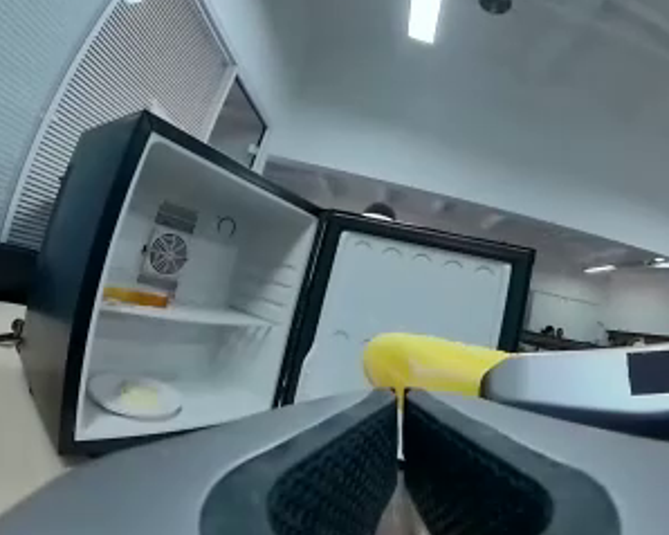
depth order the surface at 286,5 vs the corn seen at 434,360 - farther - the surface at 286,5
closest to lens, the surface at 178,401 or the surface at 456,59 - the surface at 178,401
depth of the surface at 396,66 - 301 cm
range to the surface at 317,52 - 317 cm
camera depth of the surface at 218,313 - 66 cm
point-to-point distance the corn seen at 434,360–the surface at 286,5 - 325 cm
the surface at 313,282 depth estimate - 67 cm
